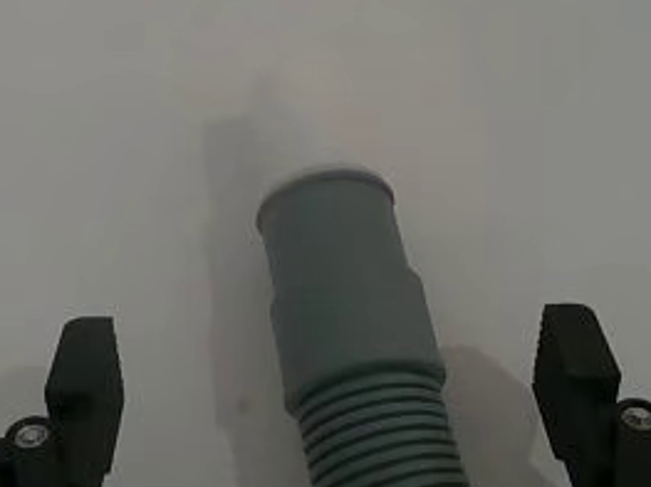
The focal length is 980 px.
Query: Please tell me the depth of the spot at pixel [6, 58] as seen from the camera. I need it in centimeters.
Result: Maybe 24.2 cm.
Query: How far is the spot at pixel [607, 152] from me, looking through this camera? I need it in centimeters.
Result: That's 21.0 cm.
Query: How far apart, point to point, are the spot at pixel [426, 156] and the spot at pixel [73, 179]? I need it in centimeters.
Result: About 8.0 cm.
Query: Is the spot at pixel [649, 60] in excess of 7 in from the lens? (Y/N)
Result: Y
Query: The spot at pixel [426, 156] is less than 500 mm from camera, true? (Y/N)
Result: Y
